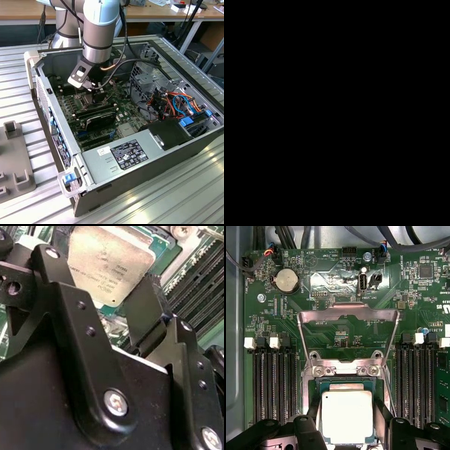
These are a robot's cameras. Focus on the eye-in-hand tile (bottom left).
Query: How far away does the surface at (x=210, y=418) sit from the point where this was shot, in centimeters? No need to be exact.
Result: 9 cm
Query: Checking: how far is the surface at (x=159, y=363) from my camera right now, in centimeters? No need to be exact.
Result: 11 cm
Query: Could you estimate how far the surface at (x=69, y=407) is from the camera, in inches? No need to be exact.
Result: 3 in
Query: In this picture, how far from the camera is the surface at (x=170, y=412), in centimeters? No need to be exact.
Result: 9 cm
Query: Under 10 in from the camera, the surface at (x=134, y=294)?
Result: yes
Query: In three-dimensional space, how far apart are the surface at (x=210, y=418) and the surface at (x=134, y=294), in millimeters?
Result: 86 mm
